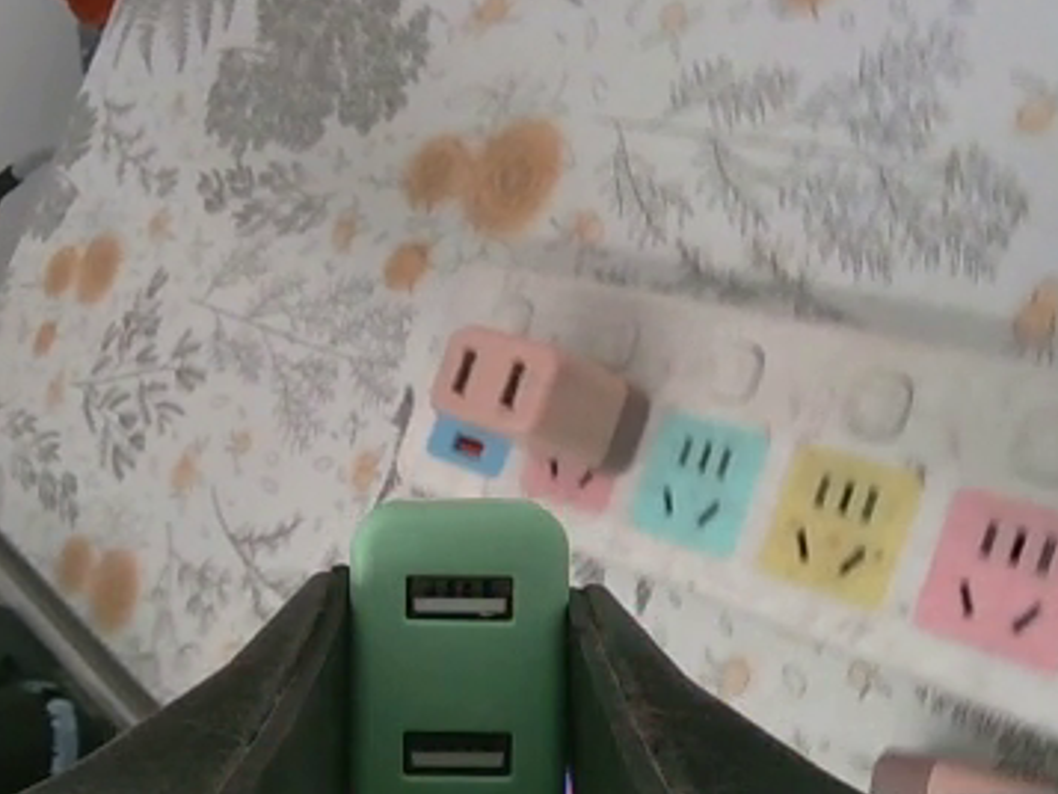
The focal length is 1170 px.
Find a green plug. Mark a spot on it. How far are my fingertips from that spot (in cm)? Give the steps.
Where the fingertips would meet: pixel (460, 607), depth ~ 14.9 cm
Green plug: pixel (460, 712), depth ~ 13.1 cm
Forward = object depth - fingertip depth = 13.1 - 14.9 = -1.8 cm
Right of the fingertips ~ 0.0 cm
Down from the fingertips ~ 1.0 cm
Straight-line distance = sqrt(forward**2 + right**2 + down**2) = sqrt((-1.8)**2 + 0.0**2 + 1.0**2) = 2.1 cm
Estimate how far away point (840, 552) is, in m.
0.281
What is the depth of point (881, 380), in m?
0.284
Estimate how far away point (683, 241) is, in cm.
37.0
